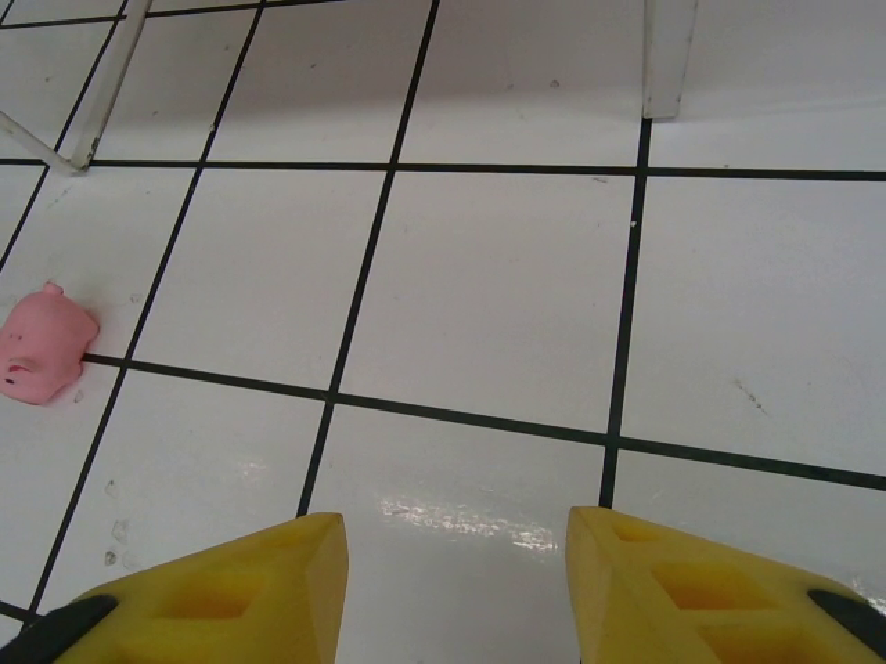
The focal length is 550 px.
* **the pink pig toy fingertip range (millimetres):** 210
